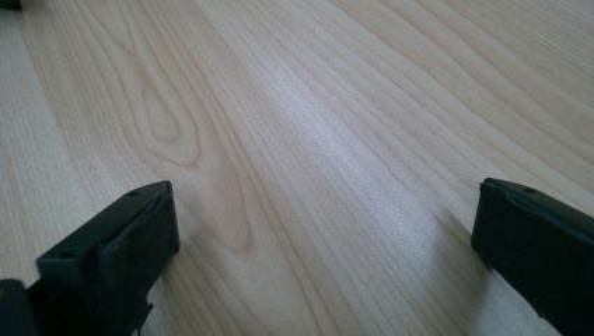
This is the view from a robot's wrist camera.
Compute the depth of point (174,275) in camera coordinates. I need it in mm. 92 millimeters
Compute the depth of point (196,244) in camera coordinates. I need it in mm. 96 millimeters
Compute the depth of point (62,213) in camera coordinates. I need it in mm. 101 millimeters
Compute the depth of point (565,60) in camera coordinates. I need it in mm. 131 millimeters
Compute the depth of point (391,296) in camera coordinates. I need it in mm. 89 millimeters
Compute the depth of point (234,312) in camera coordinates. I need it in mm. 87 millimeters
